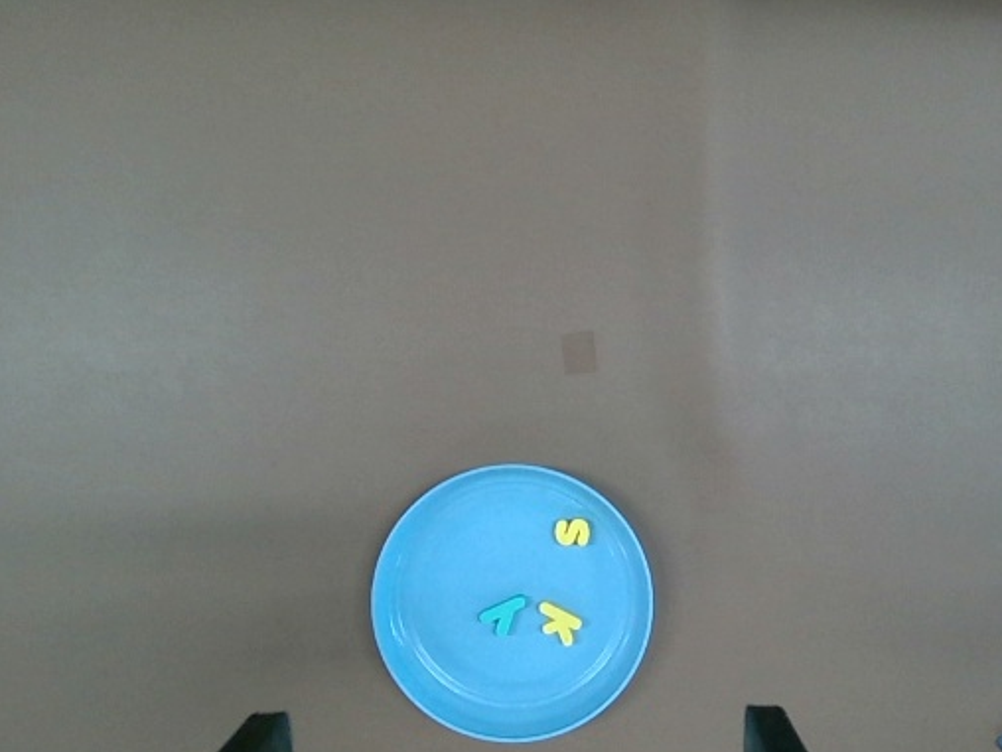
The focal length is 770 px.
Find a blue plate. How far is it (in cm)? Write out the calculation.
Pixel: (482, 589)
Opposite edges: (371, 602), (651, 602)
Apparent size = 651 - 371 = 280 px
Real size ≈ 19.8 cm
Distance = focal length · real size / apparent size = 770 · 19.8 / 280 = 54.5 cm
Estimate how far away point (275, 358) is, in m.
0.56
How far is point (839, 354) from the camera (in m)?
0.56
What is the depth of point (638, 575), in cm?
54.5
